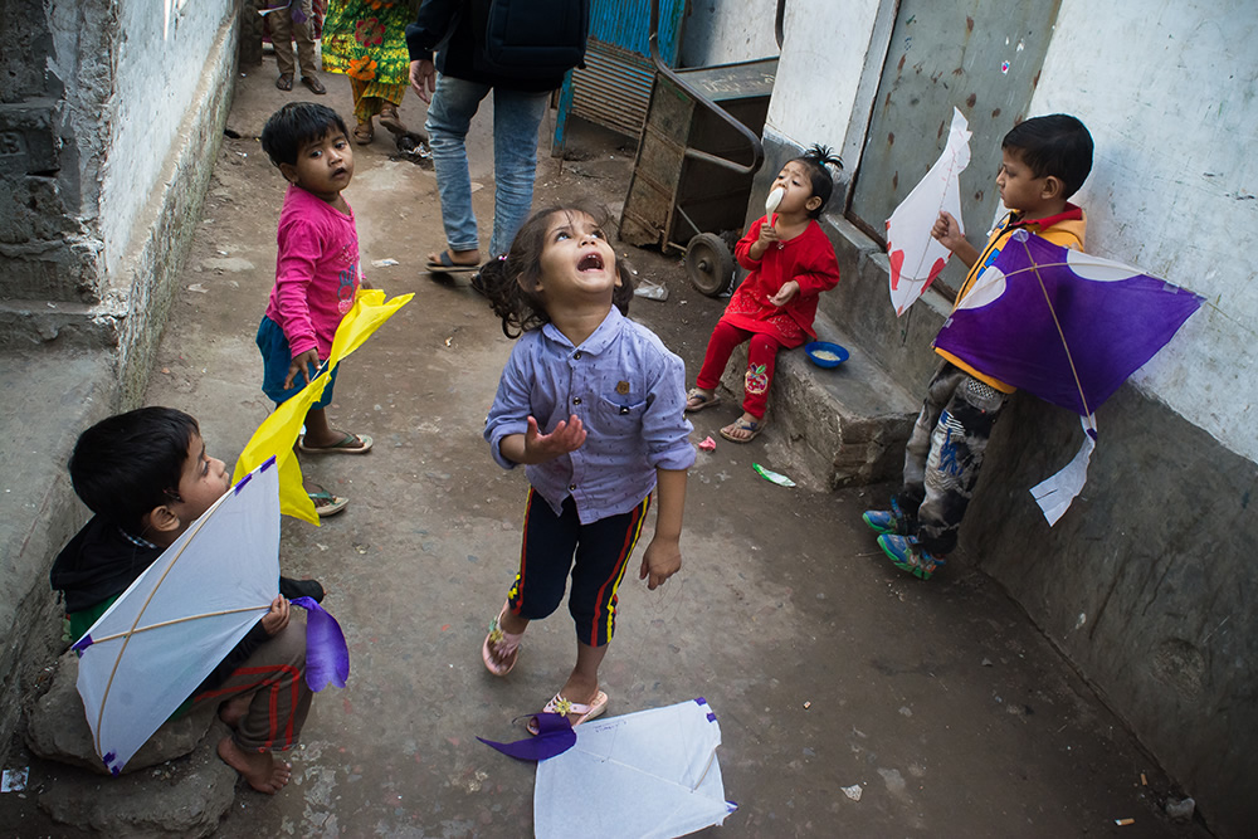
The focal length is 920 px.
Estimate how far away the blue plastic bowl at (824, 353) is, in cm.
385.5
